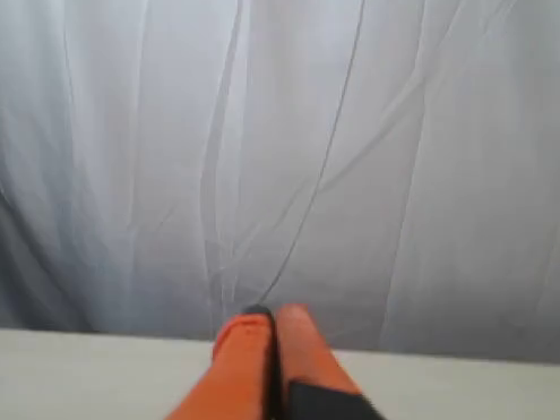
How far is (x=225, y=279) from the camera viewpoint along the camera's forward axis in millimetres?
860

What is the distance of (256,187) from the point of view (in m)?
0.817

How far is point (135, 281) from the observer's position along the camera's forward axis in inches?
33.47

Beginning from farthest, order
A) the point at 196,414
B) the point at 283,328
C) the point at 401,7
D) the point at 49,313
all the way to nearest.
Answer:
the point at 49,313 → the point at 401,7 → the point at 283,328 → the point at 196,414

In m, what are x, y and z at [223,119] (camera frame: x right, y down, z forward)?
(-0.080, -0.128, 0.782)

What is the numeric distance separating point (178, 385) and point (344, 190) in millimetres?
369

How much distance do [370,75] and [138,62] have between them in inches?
12.58

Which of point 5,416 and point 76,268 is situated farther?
point 76,268

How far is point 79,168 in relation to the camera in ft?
2.593

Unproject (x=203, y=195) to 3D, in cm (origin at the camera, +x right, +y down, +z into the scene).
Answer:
(-11.3, -2.2, 81.5)

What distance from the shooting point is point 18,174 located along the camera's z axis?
818mm

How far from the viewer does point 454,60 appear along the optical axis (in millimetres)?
780

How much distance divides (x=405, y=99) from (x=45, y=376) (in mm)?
576

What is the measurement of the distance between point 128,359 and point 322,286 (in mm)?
334

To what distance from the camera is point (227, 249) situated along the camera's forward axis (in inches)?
33.25

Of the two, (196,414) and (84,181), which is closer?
(196,414)

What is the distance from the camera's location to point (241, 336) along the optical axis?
0.100 meters

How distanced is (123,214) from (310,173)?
0.280 metres

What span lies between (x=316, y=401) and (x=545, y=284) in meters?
0.934

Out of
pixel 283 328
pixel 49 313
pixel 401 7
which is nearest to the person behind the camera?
pixel 283 328

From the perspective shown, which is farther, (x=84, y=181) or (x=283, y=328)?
(x=84, y=181)

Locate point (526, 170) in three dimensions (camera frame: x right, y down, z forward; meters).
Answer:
(0.367, -0.059, 0.842)

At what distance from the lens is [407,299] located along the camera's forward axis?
897 millimetres
